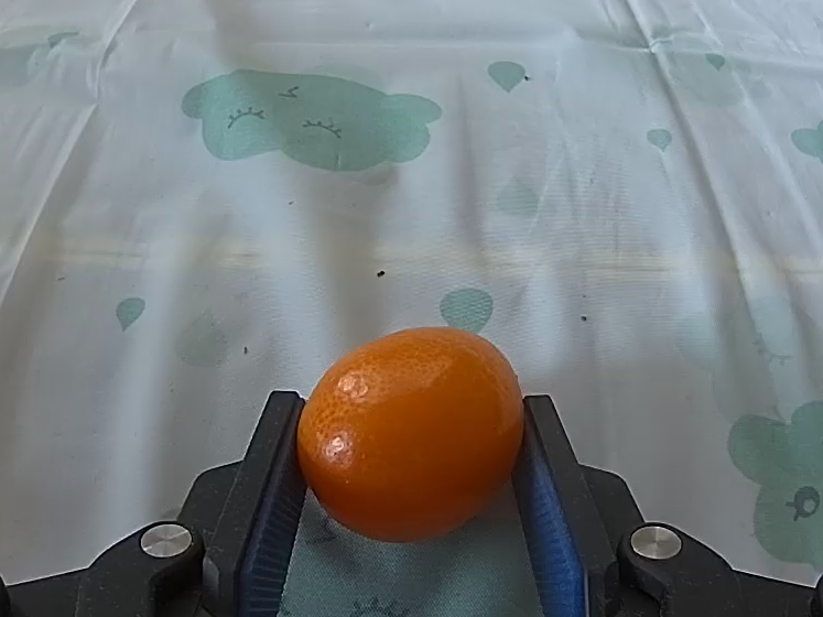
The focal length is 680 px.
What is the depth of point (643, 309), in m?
0.147
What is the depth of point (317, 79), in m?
0.198
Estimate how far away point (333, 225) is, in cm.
16.2
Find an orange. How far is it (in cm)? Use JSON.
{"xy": [412, 428], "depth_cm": 9.7}
